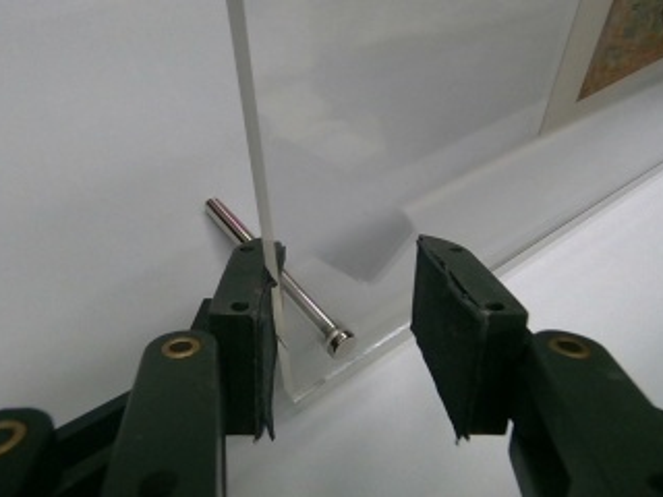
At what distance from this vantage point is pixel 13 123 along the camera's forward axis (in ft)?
0.496

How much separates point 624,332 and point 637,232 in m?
0.046

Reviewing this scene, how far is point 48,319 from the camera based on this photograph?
4.75 inches

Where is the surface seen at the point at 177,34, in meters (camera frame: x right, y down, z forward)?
(-0.067, -0.093, 0.191)

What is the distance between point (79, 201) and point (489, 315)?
0.129 m

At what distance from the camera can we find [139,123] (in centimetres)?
16.2

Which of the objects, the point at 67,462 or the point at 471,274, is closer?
the point at 67,462

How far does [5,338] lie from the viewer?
0.380 ft

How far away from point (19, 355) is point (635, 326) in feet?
0.624

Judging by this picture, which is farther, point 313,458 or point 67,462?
point 313,458

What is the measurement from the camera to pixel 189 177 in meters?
0.154

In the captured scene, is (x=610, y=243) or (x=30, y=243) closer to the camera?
(x=30, y=243)

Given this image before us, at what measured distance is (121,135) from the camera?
0.157m

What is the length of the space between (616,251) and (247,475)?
15.1 cm

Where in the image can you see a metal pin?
(309, 309)

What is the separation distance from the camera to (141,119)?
163 mm

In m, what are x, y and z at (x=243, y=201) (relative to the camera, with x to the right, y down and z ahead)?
(-0.030, -0.016, 0.152)

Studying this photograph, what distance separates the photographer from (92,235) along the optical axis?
136 mm
